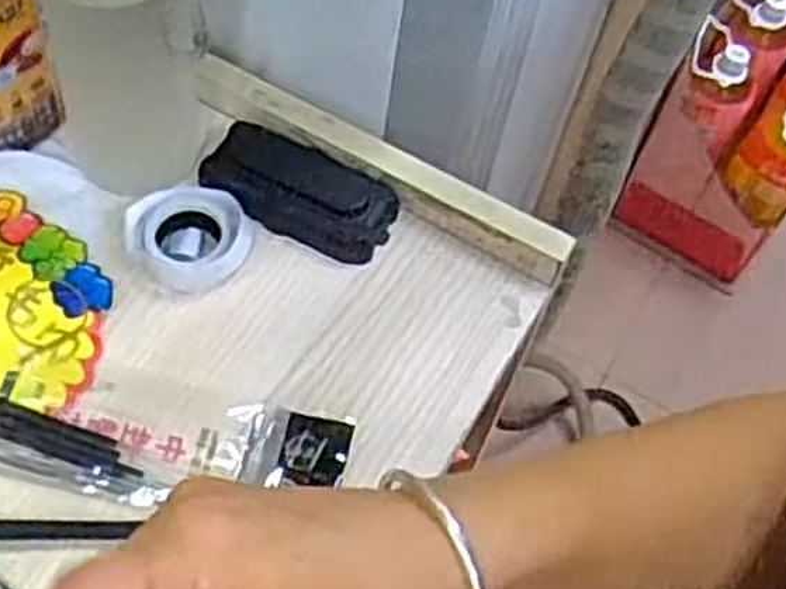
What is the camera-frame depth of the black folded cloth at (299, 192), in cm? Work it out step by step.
Edge pixels: (210, 152), (388, 239)
Real size across the line of sight ~ 11.2 cm
Size in the image = sqrt((388 - 210)**2 + (239 - 152)**2) = 198 px
Focal length ~ 1020 px
Distance from the camera = focal length * real size / size in the image = 1020 * 11.2 / 198 = 57.7 cm
